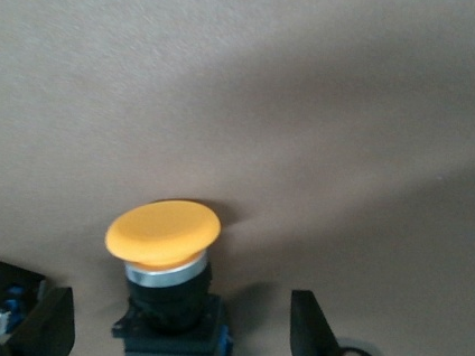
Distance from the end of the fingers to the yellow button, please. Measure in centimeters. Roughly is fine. 4 centimetres
